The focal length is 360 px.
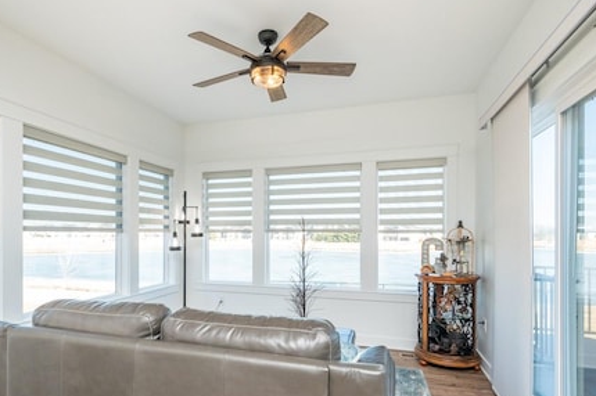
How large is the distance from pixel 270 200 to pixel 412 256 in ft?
5.94

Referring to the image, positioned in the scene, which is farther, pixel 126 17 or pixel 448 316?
pixel 448 316

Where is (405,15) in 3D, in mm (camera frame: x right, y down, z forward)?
(695, -1205, 2687)

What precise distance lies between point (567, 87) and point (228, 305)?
393 cm

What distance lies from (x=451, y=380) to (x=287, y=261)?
7.04 ft

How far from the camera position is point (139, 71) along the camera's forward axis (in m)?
3.26

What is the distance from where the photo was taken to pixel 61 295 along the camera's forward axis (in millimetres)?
2917

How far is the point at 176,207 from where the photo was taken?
4.70 m

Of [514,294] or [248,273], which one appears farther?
[248,273]

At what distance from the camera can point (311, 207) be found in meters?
4.52

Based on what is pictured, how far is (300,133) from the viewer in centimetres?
457

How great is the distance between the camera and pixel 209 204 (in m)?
4.87

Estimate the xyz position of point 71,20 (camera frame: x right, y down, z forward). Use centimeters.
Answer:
(-158, -122, 248)

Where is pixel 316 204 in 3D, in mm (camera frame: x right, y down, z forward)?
(199, 100, 4509)

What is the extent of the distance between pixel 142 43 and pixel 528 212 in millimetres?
2991

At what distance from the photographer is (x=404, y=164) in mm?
4270

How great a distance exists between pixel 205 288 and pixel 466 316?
10.1ft

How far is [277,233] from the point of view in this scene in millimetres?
4604

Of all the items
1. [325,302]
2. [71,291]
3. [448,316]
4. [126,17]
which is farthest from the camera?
[325,302]

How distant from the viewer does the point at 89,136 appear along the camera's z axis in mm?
3209

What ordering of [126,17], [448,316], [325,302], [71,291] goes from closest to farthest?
[126,17] → [71,291] → [448,316] → [325,302]

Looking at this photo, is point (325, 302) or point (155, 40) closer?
point (155, 40)

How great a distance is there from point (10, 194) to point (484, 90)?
4.09 meters
